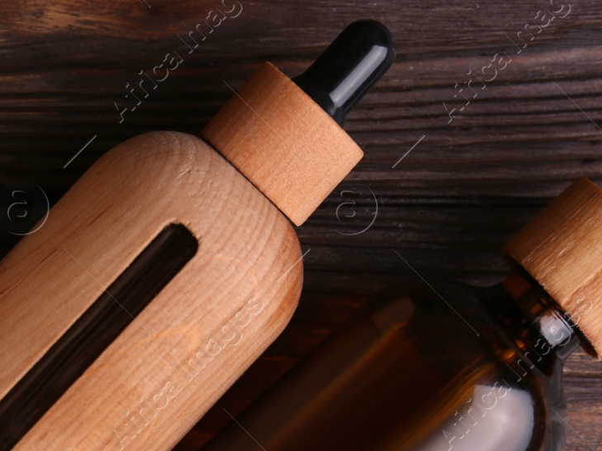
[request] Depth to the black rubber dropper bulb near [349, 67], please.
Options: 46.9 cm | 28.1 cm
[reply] 28.1 cm
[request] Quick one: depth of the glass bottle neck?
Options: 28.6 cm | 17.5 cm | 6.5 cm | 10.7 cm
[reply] 28.6 cm
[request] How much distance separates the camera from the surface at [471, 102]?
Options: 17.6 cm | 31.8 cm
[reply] 31.8 cm
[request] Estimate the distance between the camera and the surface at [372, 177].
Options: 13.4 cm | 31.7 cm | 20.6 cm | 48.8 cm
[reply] 31.7 cm
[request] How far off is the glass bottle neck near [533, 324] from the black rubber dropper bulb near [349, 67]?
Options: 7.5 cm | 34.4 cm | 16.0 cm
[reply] 7.5 cm
